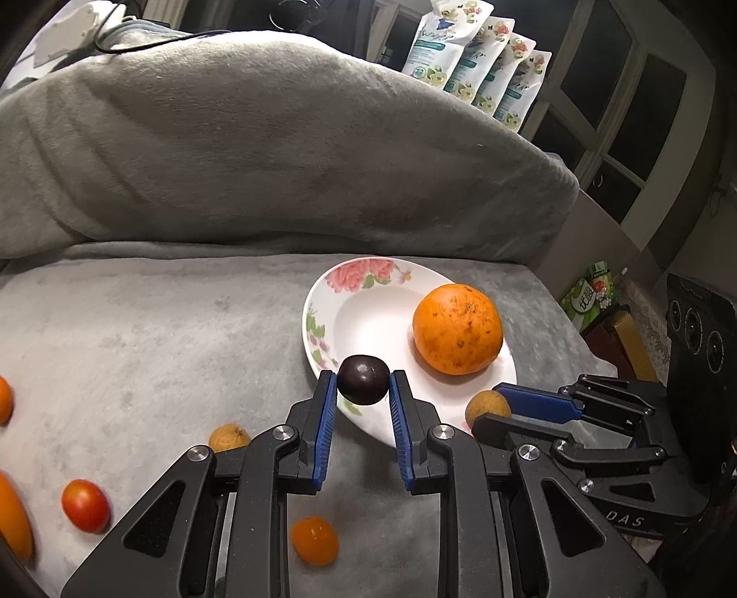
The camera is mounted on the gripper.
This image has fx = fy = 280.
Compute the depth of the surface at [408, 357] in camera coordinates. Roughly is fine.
around 224 mm
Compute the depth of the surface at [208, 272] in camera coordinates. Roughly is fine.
around 221 mm
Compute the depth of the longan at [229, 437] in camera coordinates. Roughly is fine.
around 124 mm
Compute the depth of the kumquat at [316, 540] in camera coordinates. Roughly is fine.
around 102 mm
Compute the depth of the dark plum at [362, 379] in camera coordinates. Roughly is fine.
around 115 mm
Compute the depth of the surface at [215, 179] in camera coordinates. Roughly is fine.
around 186 mm
